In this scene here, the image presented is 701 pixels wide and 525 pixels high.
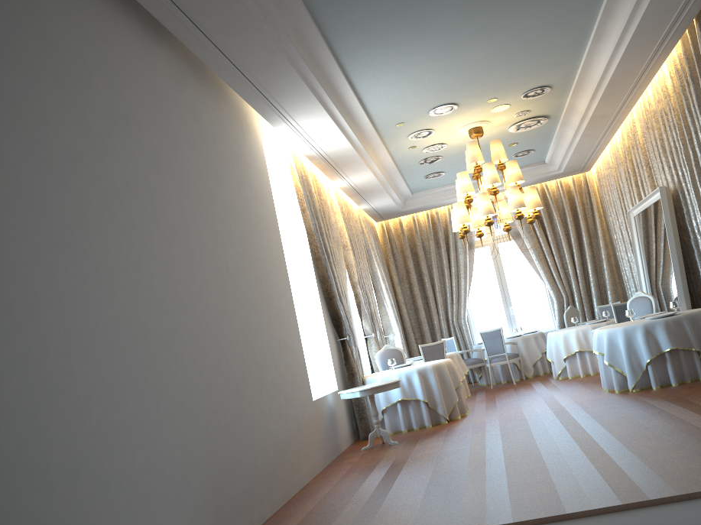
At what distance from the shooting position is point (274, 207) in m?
8.23

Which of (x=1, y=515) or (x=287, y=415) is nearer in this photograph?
(x=1, y=515)

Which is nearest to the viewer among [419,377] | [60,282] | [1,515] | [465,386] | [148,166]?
[1,515]

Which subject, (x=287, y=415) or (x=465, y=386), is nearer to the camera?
(x=287, y=415)

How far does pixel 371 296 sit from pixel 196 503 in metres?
8.12

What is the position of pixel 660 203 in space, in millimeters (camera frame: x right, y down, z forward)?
(4597, -872, 9946)

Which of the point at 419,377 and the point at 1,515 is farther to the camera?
the point at 419,377

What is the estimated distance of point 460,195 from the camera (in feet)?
34.6

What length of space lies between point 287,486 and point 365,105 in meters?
4.90

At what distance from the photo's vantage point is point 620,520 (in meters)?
3.90

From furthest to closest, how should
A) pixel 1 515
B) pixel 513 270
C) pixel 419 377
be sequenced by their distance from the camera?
pixel 513 270 > pixel 419 377 > pixel 1 515

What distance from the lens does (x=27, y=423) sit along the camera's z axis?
318 centimetres

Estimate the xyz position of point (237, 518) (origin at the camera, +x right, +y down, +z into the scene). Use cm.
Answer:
(-86, 195, 518)

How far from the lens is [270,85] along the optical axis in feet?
22.9

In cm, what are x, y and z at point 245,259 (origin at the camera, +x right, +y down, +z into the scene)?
(-104, -3, 676)

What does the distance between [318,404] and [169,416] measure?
150 inches

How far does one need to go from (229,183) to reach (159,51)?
4.88 feet

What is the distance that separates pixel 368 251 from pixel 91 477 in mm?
10889

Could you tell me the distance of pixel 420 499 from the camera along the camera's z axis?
5.30 metres

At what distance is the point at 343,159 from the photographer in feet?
33.3

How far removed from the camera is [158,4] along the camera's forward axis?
5107mm

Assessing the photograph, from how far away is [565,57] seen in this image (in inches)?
339

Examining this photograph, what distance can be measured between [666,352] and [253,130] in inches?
228
